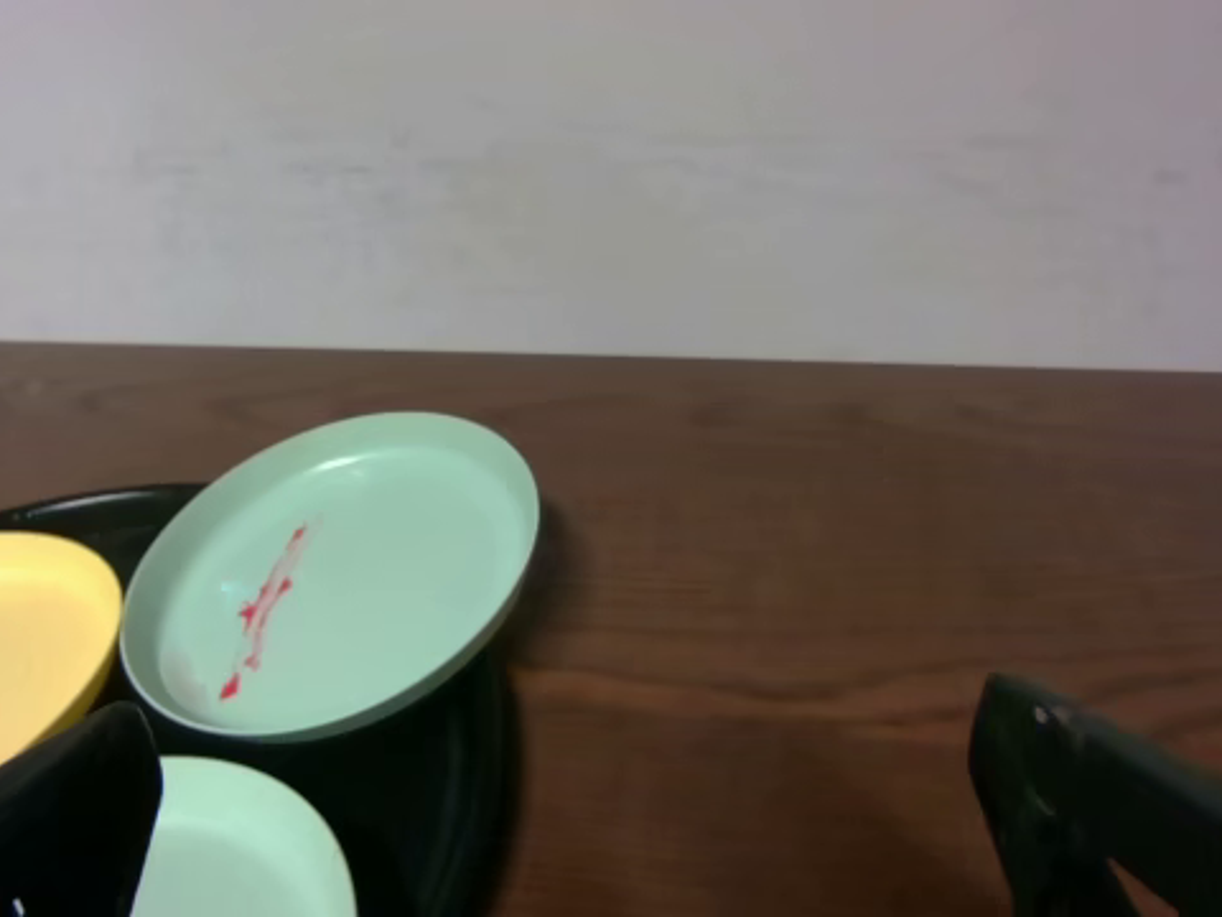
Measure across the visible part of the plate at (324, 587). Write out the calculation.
Real span ≈ 18.1 cm
Edge pixels: (130, 680), (531, 479)
Span in the image = √((531 − 130)² + (680 − 479)²) = 449 px
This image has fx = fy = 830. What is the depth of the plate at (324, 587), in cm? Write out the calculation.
Distance = focal length × real span ÷ span in the image = 830 × 18.1 ÷ 449 = 33.5 cm
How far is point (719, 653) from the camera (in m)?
0.349
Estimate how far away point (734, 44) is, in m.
0.515
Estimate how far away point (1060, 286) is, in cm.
55.6
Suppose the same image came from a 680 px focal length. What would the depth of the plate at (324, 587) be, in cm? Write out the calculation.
Distance = focal length × real span ÷ span in the image = 680 × 18.1 ÷ 449 = 27.4 cm
